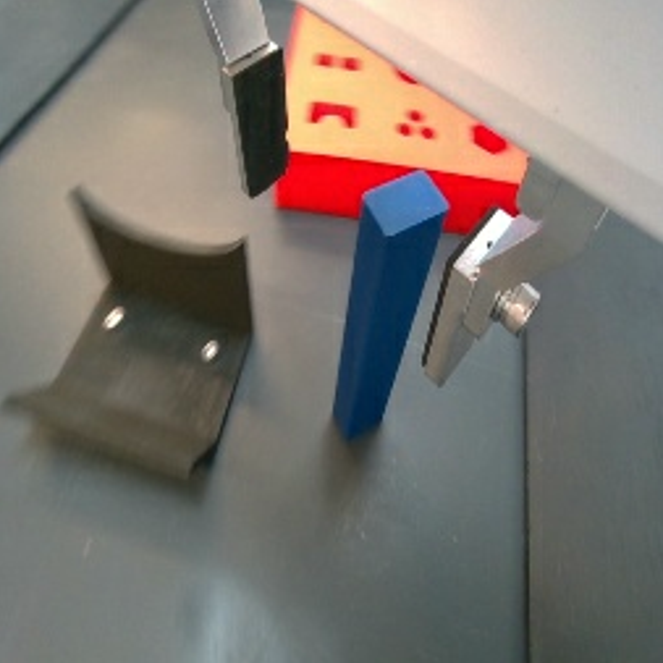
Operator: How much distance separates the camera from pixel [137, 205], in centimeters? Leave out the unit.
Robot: 36.5
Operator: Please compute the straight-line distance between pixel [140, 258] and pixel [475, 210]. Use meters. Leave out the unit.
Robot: 0.277
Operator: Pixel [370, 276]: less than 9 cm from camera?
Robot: no
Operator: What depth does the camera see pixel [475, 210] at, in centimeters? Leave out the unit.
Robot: 36.2
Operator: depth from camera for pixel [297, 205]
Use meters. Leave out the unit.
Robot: 0.374
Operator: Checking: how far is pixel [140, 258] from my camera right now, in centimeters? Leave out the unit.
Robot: 28.7
